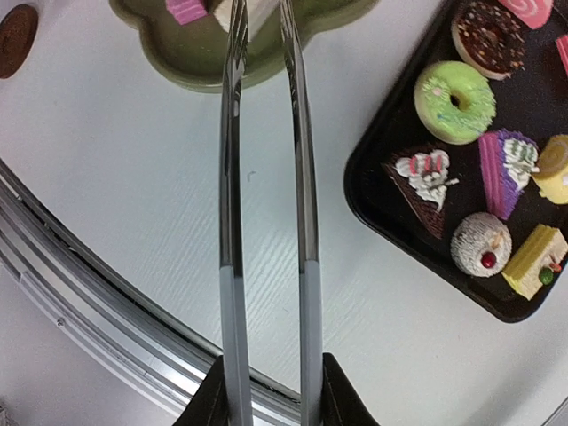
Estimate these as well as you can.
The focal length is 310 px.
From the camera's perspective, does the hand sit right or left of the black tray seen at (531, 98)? left
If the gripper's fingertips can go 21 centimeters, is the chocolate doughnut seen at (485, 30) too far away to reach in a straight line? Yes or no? yes
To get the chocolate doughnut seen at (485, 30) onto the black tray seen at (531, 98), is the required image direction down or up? down
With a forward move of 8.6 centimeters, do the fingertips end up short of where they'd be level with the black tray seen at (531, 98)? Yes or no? yes
